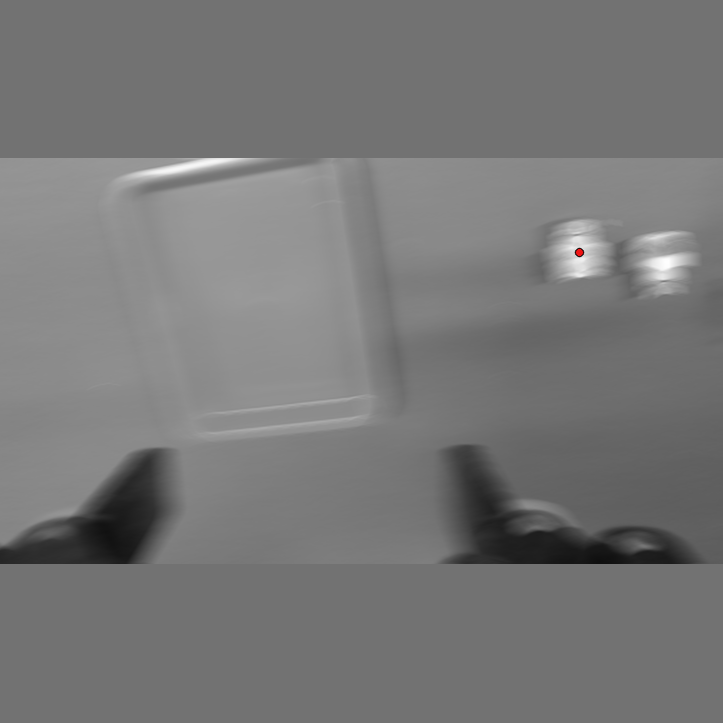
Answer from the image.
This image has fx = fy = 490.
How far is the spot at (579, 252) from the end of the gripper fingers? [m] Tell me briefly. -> About 0.440 metres from the spot at (579, 252).
